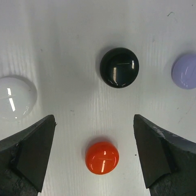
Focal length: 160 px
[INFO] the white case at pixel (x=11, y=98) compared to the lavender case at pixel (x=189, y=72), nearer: white case
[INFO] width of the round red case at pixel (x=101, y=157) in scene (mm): 48
